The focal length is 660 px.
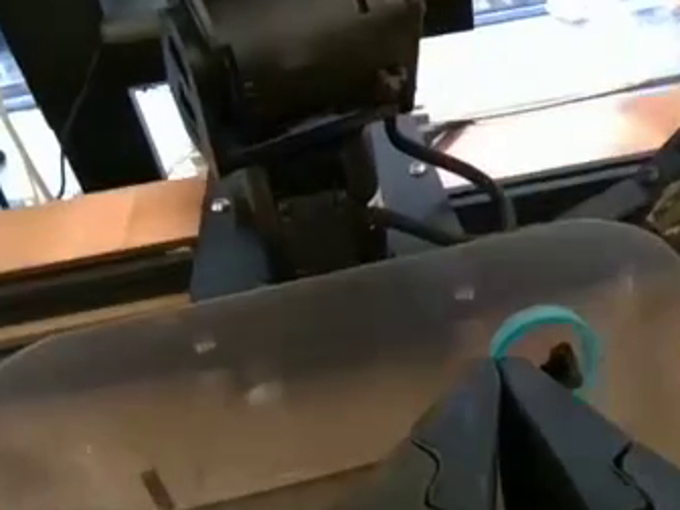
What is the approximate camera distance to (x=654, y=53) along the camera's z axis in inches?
93.43

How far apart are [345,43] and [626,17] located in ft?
9.69

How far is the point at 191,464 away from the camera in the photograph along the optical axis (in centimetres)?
22.4

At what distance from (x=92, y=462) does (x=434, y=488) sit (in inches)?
6.73

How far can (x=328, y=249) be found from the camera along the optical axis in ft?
0.86

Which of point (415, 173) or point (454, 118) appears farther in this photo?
point (454, 118)

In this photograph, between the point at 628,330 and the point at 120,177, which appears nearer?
the point at 628,330

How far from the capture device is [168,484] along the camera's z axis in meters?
0.23

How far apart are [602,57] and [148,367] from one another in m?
2.59

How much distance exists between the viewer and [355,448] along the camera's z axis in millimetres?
227

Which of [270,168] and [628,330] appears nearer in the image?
[628,330]

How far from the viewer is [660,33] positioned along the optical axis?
2.52 meters

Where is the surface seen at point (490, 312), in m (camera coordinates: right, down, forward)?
(0.047, 0.018, 0.199)

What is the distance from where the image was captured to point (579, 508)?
6.1cm

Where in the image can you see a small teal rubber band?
[543, 336]

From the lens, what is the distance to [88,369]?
19.3 centimetres

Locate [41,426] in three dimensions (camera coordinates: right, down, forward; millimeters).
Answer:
(-82, 48, 191)

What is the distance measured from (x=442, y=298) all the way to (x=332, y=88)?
0.263 ft
